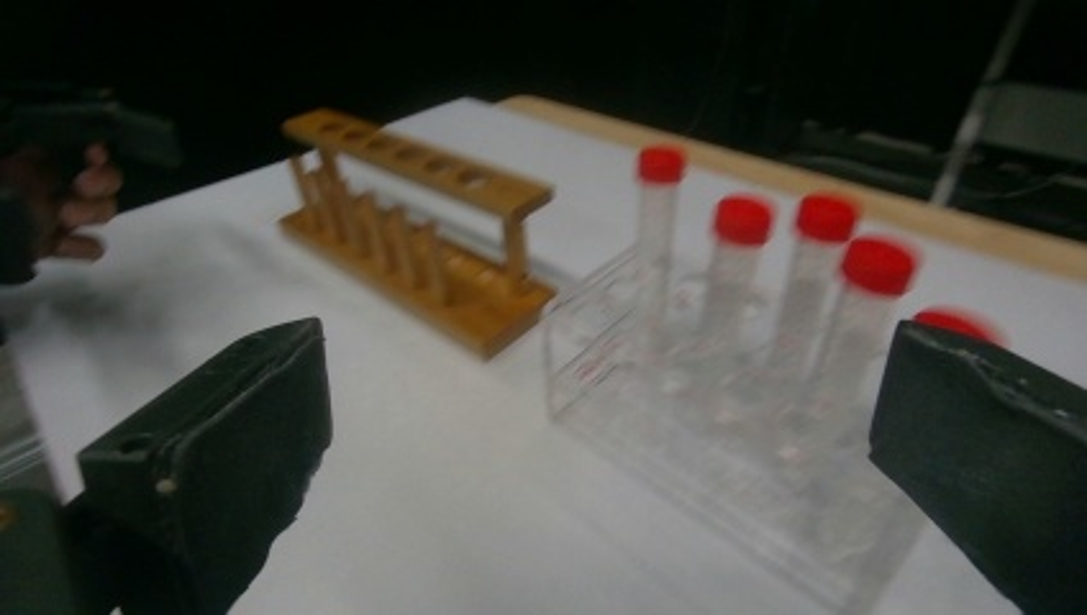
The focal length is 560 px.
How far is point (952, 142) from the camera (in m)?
1.873
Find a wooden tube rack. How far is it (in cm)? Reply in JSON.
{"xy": [472, 295], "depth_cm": 35.3}
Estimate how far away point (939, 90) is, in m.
1.830
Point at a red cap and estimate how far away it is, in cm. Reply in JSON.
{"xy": [744, 211], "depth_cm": 19.5}
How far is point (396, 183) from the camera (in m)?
0.527
